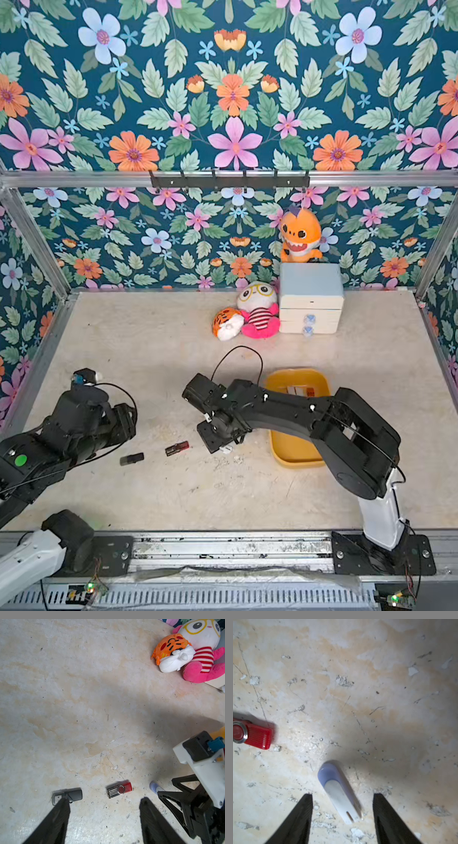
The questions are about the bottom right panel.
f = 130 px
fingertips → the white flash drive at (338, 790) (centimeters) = 2
